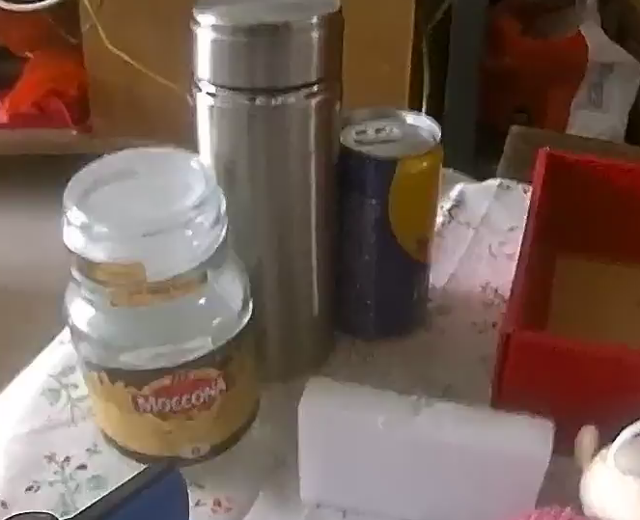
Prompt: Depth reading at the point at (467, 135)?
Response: 76.4 cm.

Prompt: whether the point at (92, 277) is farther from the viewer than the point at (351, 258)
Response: Nope.

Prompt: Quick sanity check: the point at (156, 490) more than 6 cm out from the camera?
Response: Yep.

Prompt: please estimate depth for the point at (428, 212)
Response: 34.6 cm.

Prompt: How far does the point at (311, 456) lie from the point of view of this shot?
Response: 27.9 cm.

